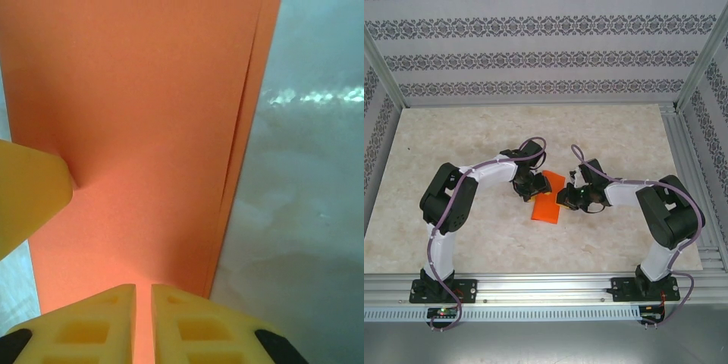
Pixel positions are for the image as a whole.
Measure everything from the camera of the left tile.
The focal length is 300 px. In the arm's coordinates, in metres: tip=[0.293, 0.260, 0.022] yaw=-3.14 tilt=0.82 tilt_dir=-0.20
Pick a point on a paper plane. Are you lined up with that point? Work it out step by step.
Paper plane: at (128, 114)
Spot straight below the gripper: (172, 280)
Offset right in the picture ≈ -0.019 m
Offset up in the picture ≈ 0.054 m
Picture right, in the arm's axes = (cos(yaw), sin(yaw)) = (cos(-3.14), sin(-3.14)) = (-1.000, -0.002)
Picture up, in the arm's axes = (-sin(yaw), cos(yaw)) = (0.002, -1.000)
Move = offset right * picture right + offset up * picture up = -0.019 * (-1.000, -0.002) + 0.054 * (0.002, -1.000) = (0.019, -0.054) m
Goal = tip + move = (0.293, 0.260) + (0.019, -0.054) = (0.312, 0.206) m
Length of the move = sqrt(0.019^2 + (-0.054)^2) = 0.057 m
Lined up (within 0.02 m)? 0.057 >= 0.02, so no
